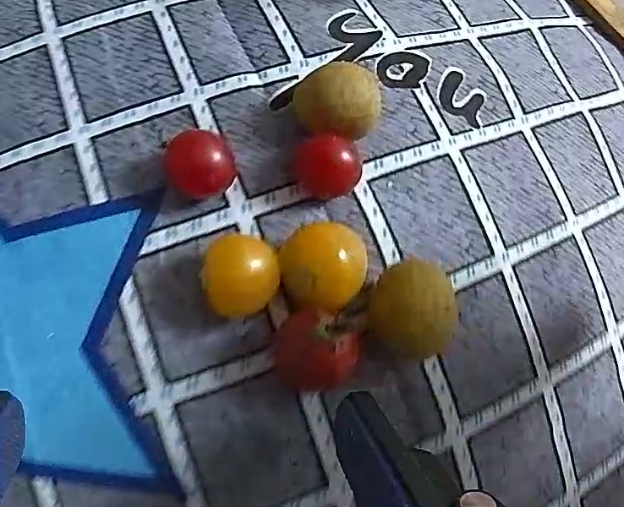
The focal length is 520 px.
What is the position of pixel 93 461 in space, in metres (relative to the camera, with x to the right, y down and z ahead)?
(-0.057, 0.057, 0.124)

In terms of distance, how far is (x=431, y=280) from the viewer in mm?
137

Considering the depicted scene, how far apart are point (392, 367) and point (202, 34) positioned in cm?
12.6

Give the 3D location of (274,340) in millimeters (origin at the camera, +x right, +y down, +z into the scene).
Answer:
(-9, 22, 134)

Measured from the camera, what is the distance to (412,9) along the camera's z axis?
0.195m

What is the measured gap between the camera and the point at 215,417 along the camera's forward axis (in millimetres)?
136

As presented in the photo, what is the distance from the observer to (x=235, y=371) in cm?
14.0

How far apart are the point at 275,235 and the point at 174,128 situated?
4.7cm

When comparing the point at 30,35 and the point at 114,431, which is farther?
the point at 30,35

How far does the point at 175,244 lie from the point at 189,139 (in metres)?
0.031

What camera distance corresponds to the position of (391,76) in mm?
180

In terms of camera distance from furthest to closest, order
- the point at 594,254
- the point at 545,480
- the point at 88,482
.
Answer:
the point at 594,254 > the point at 545,480 > the point at 88,482

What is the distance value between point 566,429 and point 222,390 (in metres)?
0.118

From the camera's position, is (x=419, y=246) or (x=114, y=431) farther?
(x=419, y=246)

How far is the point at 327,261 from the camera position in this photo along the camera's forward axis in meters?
0.135

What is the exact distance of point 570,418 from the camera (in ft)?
0.524

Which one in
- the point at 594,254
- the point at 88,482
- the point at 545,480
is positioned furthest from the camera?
the point at 594,254

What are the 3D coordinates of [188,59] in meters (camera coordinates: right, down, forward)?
(-0.040, -0.066, 0.165)

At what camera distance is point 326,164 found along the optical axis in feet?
0.482

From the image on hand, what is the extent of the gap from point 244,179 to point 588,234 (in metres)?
0.132

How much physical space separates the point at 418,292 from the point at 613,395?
10.1cm

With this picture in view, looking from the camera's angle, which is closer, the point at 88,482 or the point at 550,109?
the point at 88,482

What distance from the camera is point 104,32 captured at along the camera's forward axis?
162mm
